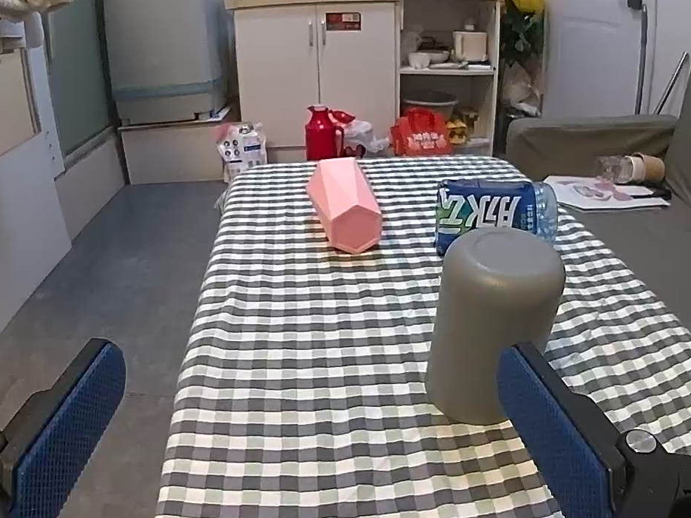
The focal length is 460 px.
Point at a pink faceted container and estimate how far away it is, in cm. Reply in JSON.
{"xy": [340, 194], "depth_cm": 42.1}
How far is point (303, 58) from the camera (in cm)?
190.4
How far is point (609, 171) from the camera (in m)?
1.049
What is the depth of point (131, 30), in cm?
175.8
